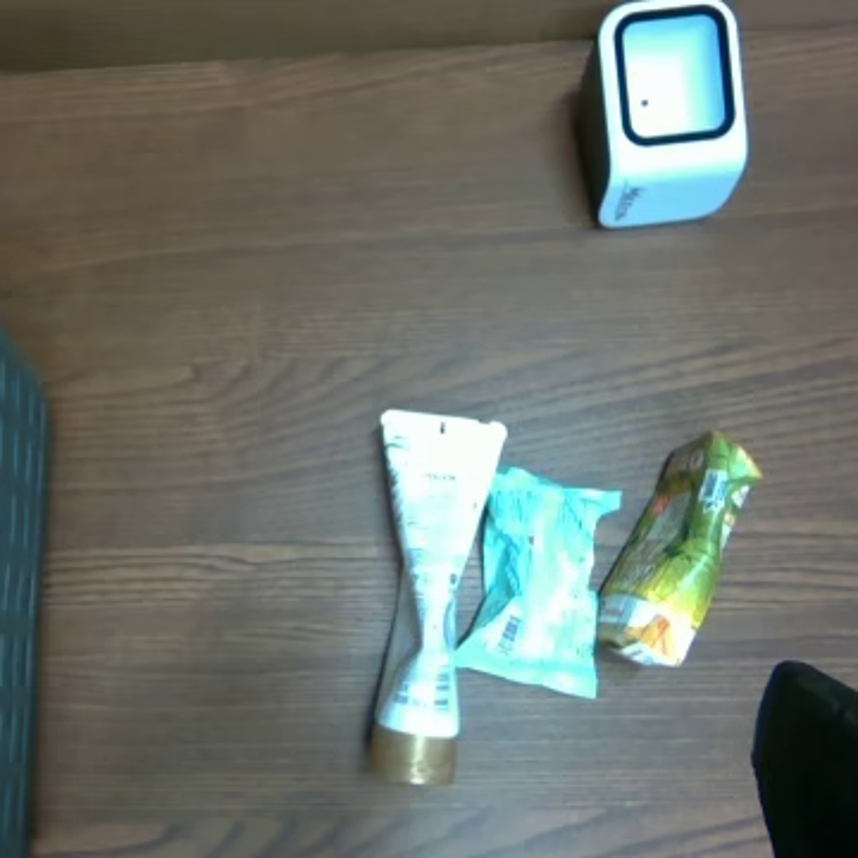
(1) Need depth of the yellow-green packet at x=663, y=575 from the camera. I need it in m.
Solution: The yellow-green packet at x=663, y=575 sits about 0.425 meters away.
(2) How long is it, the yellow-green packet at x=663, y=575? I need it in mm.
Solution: I make the yellow-green packet at x=663, y=575 about 137 millimeters.
